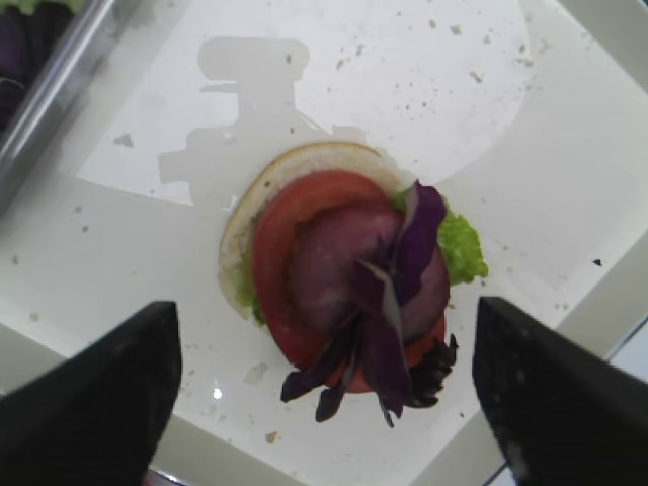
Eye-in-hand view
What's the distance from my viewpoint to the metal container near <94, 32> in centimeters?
Depth: 13.4 cm.
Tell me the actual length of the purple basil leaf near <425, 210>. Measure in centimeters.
It's about 4.1 cm long.
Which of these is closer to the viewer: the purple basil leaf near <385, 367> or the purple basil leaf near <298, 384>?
the purple basil leaf near <385, 367>
